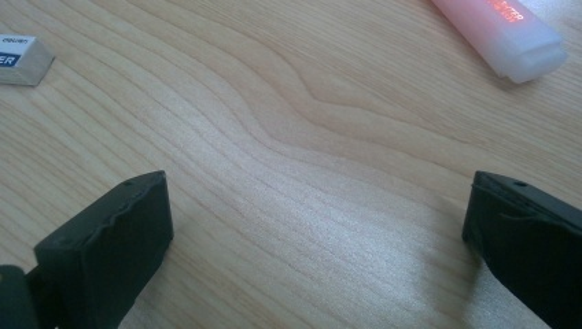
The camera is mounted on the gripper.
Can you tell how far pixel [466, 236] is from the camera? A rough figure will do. roughly 4 inches
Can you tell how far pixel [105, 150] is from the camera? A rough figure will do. roughly 4 inches
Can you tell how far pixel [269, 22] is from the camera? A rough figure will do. roughly 6 inches
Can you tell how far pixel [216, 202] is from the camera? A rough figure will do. roughly 4 inches
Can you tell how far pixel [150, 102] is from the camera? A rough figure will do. roughly 5 inches
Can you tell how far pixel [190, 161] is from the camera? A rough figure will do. roughly 4 inches
